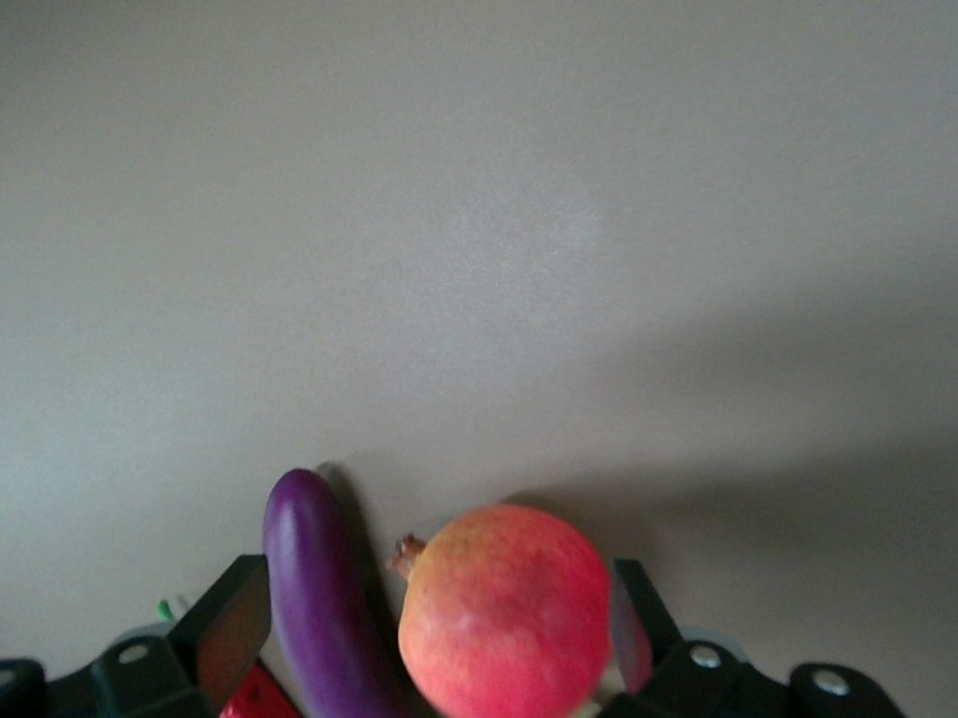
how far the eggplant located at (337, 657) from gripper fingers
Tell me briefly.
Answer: My estimate: 0.099 m.
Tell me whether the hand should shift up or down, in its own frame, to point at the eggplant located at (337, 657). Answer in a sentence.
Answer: The gripper should go down.
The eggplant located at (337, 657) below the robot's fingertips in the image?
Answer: Yes.
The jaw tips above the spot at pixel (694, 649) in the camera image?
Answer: Yes.
